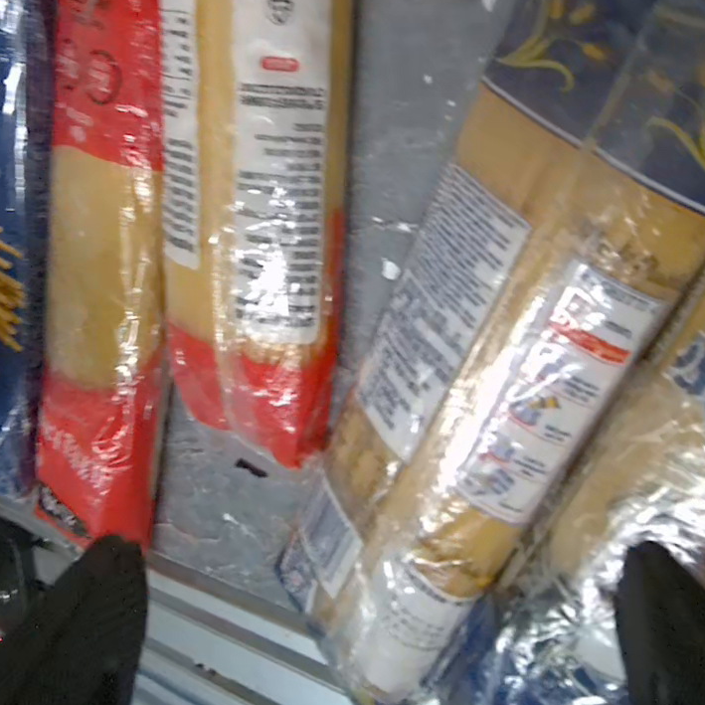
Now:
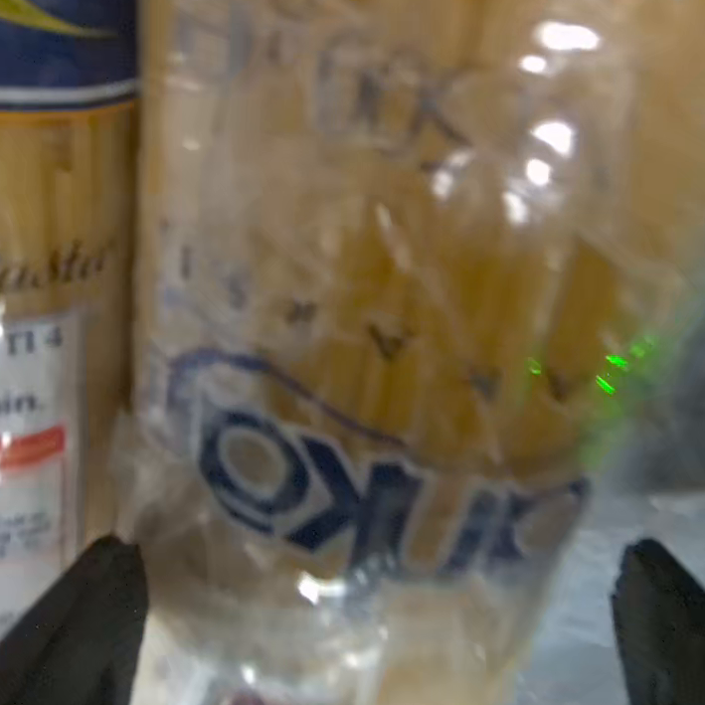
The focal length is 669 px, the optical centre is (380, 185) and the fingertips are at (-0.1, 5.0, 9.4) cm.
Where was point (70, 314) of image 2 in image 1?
[663, 303]
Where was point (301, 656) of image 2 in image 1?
out of view
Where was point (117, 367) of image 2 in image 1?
[652, 338]
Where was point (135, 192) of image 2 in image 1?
out of view
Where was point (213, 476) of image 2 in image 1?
out of view
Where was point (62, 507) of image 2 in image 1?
[606, 389]
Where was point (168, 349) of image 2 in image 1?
out of view
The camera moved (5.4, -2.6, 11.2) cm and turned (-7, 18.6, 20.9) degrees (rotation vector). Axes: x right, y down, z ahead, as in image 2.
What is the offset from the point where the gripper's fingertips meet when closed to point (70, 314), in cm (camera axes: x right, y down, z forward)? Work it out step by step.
Match in image 1: (663, 303)
Lens distortion: small
Without the rotation = (663, 303) rotated by (7, -18.6, -20.9) degrees = (440, 153)
Disparity in x = 440 - 70 = 370 px
Pixels from centre = 440 - 380 = 60 px
Depth = (focal length × move right - pixels from centre × move ahead) / disparity = (669 × 5.4 - 60 × 11.2) / 370 = (3612.6 - 672) / 370 = 2940.6 / 370 = 7.9 cm
Right of the camera = (x - centre x) × depth / focal length = (70 - 380) × 7.9 / 669 = -3.7 cm
Down from the camera = (y - centre y) × depth / focal length = (314 - 185) × 7.9 / 669 = 1.5 cm
Offset = (right, down, depth) - fingertips = (-3.7, 1.5, 7.9) - (-0.1, 5.0, 9.4) = (-3.6, -3.5, -1.5) cm
Between the fingers? no
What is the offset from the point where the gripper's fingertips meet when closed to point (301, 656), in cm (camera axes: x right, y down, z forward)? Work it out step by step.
Match in image 1: out of view, so can't triangulate
Depth by eye ≈ 8.2 cm
Right of the camera ≈ -1.0 cm
Down from the camera ≈ 5.4 cm
Offset = (right, down, depth) - fingertips = (-1.0, 5.4, 8.2) - (-0.1, 5.0, 9.4) = (-0.9, 0.4, -1.2) cm
Between the fingers? yes
